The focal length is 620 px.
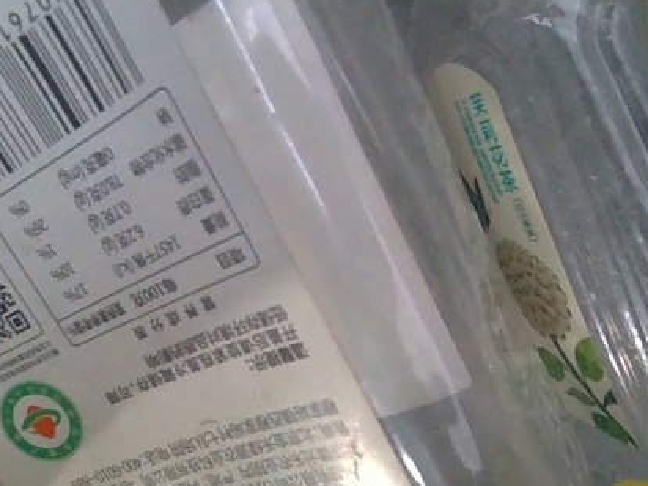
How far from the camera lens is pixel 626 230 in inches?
6.04

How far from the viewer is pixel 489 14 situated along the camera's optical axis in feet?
0.474

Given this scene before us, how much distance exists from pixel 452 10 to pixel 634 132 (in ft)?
0.174

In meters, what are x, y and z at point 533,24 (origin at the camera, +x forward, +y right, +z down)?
(0.146, 0.048, -0.050)

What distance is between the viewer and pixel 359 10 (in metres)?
0.137

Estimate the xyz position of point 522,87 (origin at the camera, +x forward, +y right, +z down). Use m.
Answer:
(0.146, 0.046, -0.036)

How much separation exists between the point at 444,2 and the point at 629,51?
4.6cm

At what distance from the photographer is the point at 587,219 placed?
0.151 m

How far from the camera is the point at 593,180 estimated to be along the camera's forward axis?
151 mm

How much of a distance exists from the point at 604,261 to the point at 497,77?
5.2 centimetres

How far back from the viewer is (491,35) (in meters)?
0.145

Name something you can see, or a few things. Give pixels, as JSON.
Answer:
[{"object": "clear bottle", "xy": [148, 346]}]

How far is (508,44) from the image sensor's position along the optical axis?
14.6 cm

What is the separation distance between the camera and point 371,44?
0.136 m

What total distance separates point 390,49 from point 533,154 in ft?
0.138
